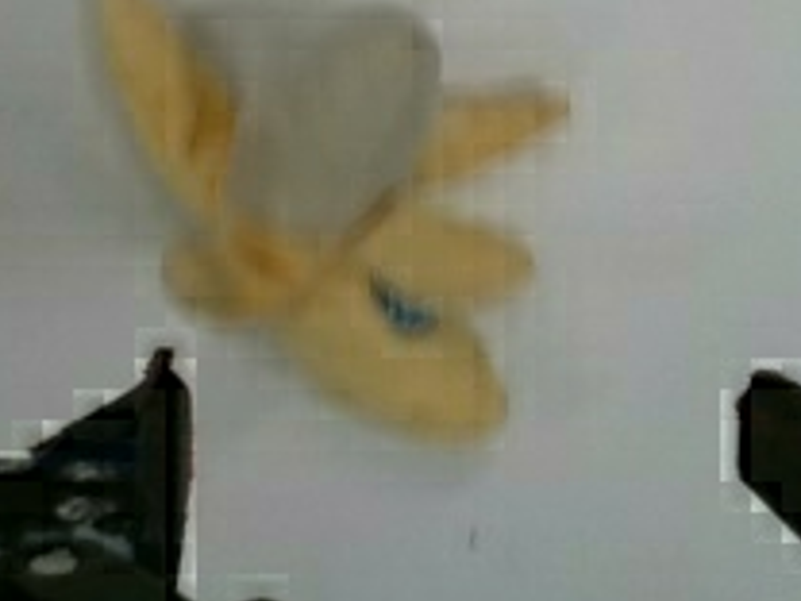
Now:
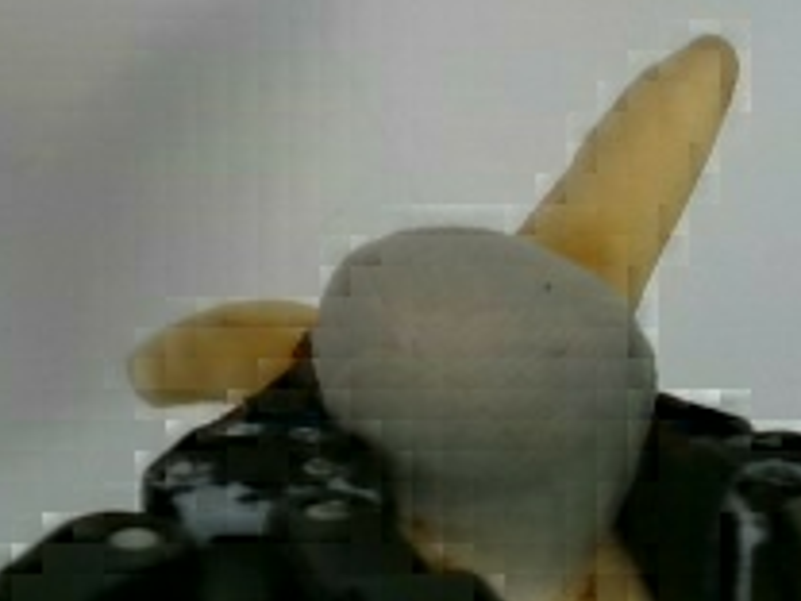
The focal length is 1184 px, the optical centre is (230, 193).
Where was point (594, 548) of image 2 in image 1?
moved
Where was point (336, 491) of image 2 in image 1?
on the gripper
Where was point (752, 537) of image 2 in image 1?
on the gripper
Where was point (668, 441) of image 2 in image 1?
on the gripper
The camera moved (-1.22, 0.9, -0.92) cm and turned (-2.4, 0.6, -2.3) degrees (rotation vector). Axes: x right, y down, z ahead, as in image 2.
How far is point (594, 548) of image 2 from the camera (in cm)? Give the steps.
Match in image 1: it moved, so can't triangulate
Depth ≈ 14.4 cm
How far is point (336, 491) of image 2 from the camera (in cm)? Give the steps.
Match in image 1: it moves with the camera, so can't triangulate
Depth ≈ 11.6 cm
